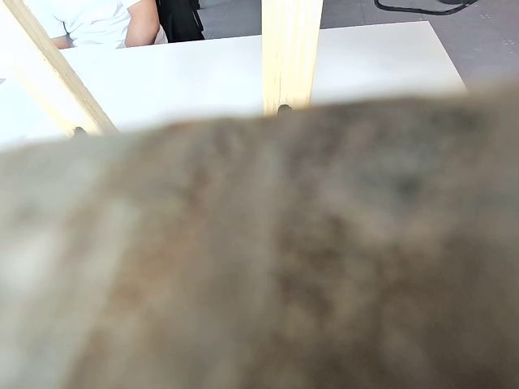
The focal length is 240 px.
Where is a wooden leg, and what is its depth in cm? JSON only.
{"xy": [290, 22], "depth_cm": 8.7}
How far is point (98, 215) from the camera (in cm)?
6.4
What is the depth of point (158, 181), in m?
0.068
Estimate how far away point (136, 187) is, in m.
0.068
